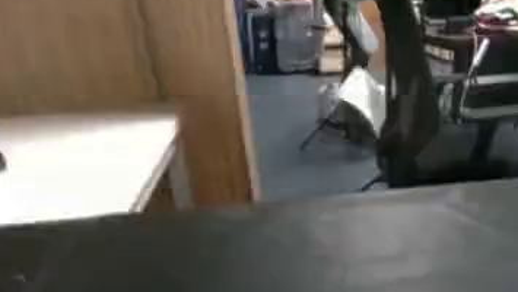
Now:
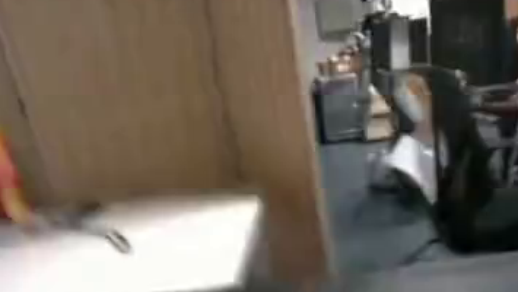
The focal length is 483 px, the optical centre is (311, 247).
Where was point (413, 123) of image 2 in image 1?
[366, 54]
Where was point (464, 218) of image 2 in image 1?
[407, 154]
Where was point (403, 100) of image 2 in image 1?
[356, 26]
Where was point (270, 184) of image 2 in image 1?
[193, 105]
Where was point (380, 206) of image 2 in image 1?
[326, 142]
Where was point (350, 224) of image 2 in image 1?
[292, 158]
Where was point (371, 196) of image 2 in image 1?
[319, 131]
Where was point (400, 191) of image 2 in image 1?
[349, 127]
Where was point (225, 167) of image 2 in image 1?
[145, 82]
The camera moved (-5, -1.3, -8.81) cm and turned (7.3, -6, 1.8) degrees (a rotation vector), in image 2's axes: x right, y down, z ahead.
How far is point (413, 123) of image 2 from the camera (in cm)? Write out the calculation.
In image 1: (366, 54)
Lens distortion: small
With the camera's turn undone = (366, 54) rotated by (-7.3, 6, -1.8) degrees = (410, 117)
Disparity in y = 117 − 123 = -6 px, too small to triangulate
Depth ≈ 374.2 cm
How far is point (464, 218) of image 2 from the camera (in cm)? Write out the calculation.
In image 1: (407, 154)
Lens distortion: small
With the camera's turn undone = (407, 154) rotated by (-7.3, 6, -1.8) degrees = (457, 211)
Disparity in x = 457 − 464 = -7 px, too small to triangulate
Depth ≈ 168.7 cm
